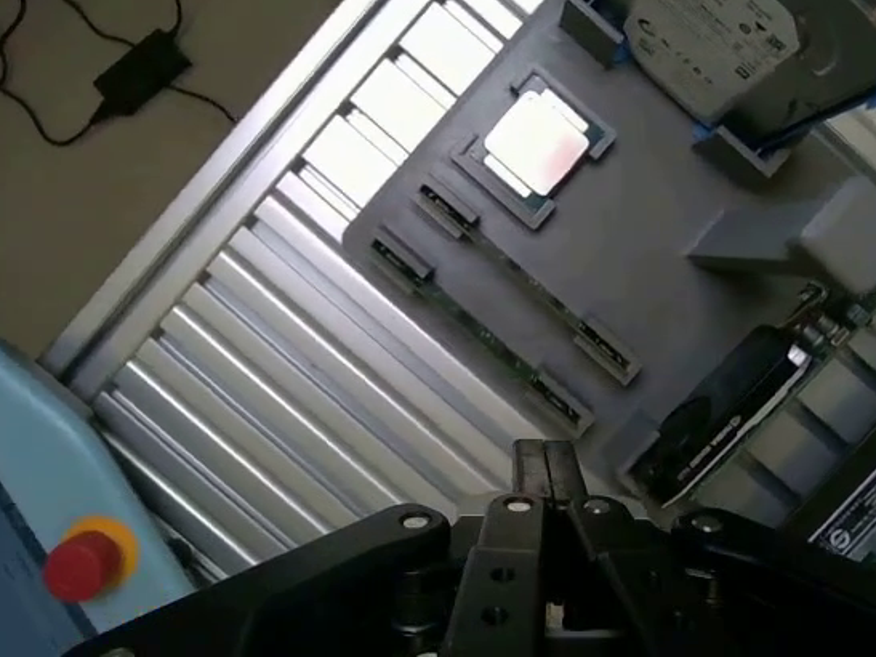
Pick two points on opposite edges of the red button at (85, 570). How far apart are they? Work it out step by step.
True size ≈ 2.9 cm
Edges: (62, 542), (102, 590)
Size in the image = √((102 - 62)² + (590 - 542)²) = 62 px
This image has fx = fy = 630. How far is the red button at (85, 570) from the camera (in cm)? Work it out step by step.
Distance = focal length × true size / size in the image = 630 × 2.9 / 62 = 29.5 cm
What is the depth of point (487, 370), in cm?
34.1
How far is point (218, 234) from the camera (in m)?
0.343
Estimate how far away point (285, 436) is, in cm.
34.8
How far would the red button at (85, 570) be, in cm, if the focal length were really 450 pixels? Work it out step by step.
Distance = focal length × true size / size in the image = 450 × 2.9 / 62 = 21.0 cm
